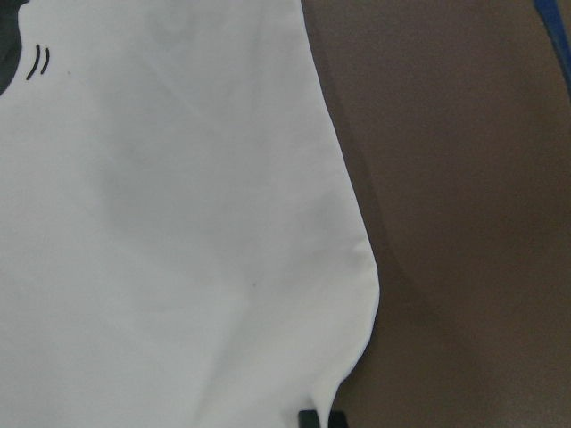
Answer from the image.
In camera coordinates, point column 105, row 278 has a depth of 22.7 cm.
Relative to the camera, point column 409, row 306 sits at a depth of 20.5 cm.
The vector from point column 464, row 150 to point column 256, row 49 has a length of 11.8 cm.
